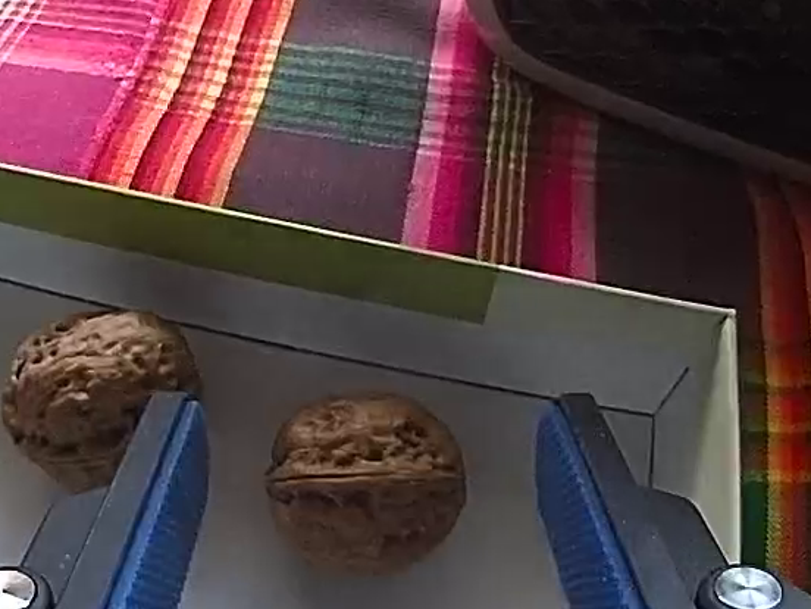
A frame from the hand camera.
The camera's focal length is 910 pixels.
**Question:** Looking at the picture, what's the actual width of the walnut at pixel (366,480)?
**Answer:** Roughly 1.1 inches.

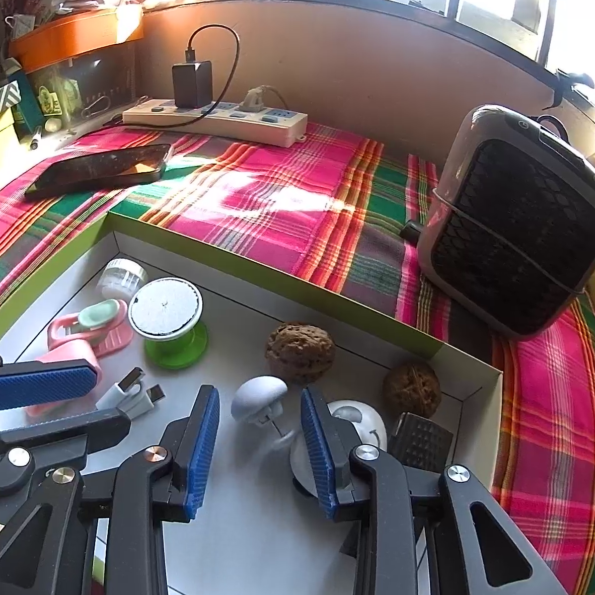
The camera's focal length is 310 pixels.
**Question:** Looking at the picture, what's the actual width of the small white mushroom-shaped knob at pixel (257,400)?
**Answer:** Roughly 0.7 inches.

